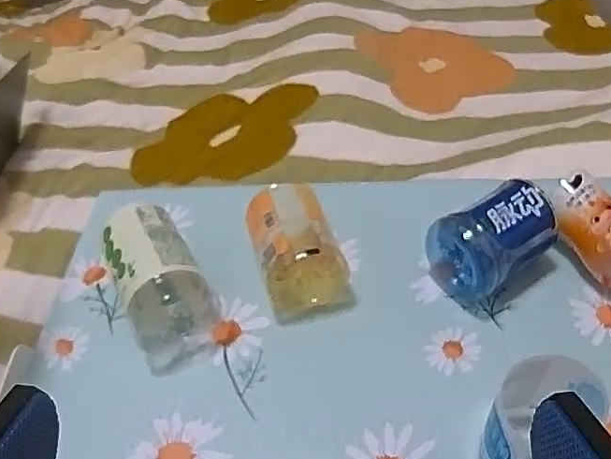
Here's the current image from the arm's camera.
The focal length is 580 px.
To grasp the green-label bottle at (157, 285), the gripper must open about 2.3 inches.
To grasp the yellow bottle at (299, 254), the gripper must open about 2.1 inches.
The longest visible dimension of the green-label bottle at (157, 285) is 4.7 inches.
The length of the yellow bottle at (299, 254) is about 3.8 inches.
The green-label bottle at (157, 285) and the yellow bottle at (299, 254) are 3.8 inches apart.
